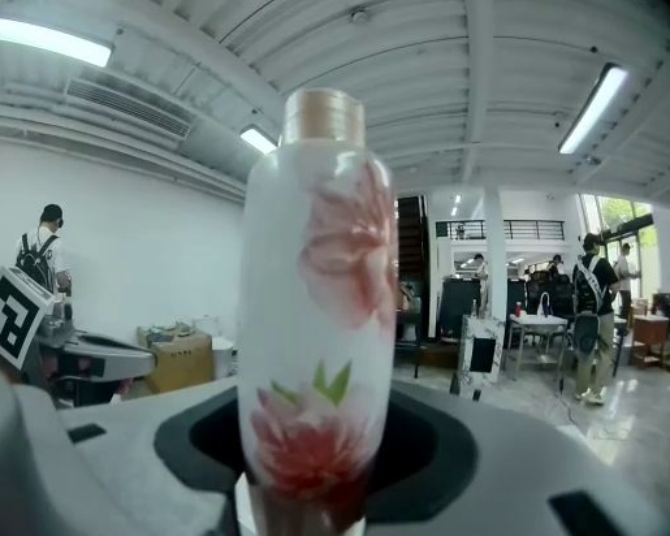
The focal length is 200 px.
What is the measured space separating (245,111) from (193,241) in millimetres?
1699

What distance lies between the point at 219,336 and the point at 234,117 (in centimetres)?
267.8

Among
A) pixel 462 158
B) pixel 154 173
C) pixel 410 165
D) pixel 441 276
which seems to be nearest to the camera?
pixel 154 173

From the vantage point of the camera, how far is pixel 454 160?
90.43 inches

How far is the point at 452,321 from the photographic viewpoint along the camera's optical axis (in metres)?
2.611

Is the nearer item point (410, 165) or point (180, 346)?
point (180, 346)

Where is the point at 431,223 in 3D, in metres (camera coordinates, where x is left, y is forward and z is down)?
(-1.520, 2.947, -0.718)

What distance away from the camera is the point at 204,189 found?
2255 mm

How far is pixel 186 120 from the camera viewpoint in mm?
1422

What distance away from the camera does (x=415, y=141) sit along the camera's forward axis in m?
2.027

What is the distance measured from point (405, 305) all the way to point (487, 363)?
4.130 ft

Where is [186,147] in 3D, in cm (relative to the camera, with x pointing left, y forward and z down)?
(176.6, 183.2, -150.8)

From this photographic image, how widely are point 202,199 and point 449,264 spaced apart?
161.15 inches

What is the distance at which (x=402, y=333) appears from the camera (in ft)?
9.694

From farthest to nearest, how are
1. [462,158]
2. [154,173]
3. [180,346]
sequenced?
[462,158]
[154,173]
[180,346]

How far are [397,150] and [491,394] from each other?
3.015m

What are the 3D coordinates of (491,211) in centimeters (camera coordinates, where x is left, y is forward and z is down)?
(-215.8, 232.2, -80.4)

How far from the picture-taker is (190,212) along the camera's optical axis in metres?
2.193

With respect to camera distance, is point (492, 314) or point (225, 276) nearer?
point (492, 314)

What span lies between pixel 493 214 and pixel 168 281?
14.135 feet

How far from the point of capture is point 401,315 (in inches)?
91.10

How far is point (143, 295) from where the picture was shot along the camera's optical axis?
5.346 feet
